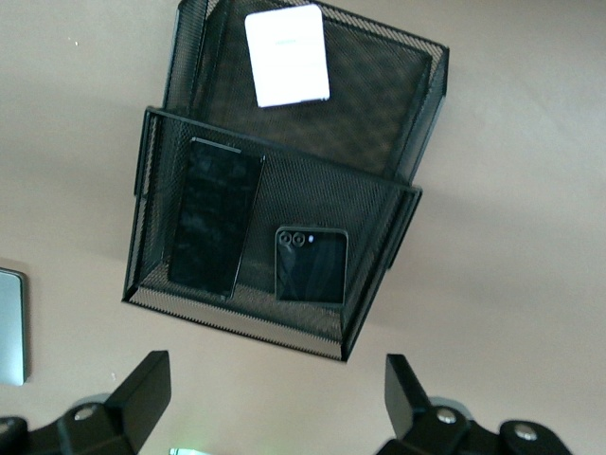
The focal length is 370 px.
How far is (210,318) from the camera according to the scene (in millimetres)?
384

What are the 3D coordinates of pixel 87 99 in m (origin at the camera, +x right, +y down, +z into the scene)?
(-0.273, -0.163, 0.455)

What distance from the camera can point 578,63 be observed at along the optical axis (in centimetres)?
42.3

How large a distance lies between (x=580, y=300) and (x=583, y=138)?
0.23 metres

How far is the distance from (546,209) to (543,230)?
0.03m

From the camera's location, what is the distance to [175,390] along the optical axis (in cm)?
61.1

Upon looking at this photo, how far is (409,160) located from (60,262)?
50.9cm

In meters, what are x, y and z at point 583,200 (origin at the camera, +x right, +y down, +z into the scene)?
(0.366, -0.037, 0.477)

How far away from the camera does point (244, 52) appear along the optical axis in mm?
431

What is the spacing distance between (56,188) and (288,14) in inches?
15.27

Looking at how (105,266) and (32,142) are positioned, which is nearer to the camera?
(32,142)

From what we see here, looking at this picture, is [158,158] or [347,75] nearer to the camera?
[158,158]

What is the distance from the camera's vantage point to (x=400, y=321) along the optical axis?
1.801ft

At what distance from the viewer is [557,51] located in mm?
420

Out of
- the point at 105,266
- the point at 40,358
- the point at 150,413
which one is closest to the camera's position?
the point at 150,413

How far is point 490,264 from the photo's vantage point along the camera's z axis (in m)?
0.51

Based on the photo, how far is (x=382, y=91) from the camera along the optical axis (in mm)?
439

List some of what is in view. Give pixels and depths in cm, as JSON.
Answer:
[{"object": "pale phone", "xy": [286, 55], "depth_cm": 36.1}, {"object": "tray", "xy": [314, 325], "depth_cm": 42.0}, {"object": "slab", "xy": [216, 216], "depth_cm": 35.6}, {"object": "flip phone", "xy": [311, 263], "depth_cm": 36.4}]
